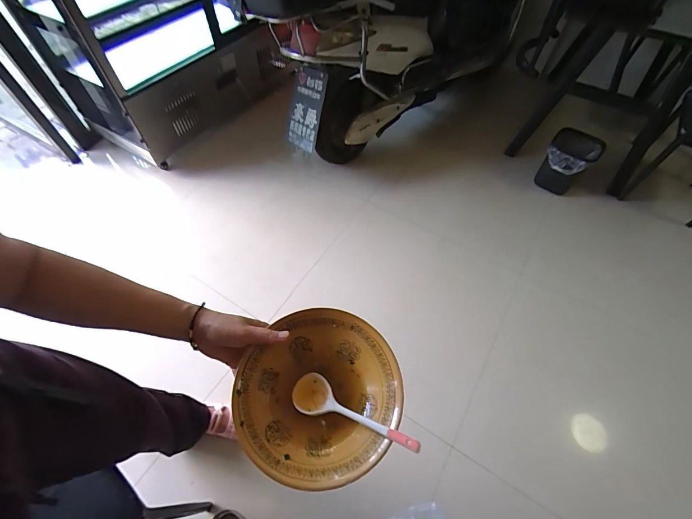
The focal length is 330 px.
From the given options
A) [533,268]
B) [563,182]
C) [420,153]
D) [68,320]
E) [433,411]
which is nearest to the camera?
[68,320]

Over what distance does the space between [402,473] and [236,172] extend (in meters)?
1.47

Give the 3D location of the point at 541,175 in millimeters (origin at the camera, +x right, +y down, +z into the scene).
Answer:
(998, -431, 1688)

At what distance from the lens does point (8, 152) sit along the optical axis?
193.9cm

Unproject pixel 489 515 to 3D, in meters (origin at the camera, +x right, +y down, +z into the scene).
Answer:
(0.444, 0.793, 1.024)

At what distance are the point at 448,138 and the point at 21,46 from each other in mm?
2123

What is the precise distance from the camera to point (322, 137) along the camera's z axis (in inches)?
63.01

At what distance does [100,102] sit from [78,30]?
563 mm

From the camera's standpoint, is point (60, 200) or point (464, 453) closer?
point (464, 453)

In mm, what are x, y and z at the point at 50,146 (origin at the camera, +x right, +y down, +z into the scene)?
(-1519, -583, 1698)

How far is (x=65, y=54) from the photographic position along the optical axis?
1.43 m

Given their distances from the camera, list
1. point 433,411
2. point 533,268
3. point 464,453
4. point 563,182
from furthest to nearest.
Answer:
point 563,182, point 533,268, point 433,411, point 464,453

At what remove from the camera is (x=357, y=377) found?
44.5 cm

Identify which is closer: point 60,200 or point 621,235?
point 621,235

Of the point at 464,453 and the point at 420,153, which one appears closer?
the point at 464,453

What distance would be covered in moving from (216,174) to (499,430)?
5.505 ft

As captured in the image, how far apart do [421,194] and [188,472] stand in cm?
152.1

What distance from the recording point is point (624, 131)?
192.7 centimetres

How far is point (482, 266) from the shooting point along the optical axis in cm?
146.1

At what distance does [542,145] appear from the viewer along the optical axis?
1.73 meters

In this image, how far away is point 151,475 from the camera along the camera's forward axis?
97.4 cm

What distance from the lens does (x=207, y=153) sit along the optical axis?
1.77 m

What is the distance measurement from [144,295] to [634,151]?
208.3cm
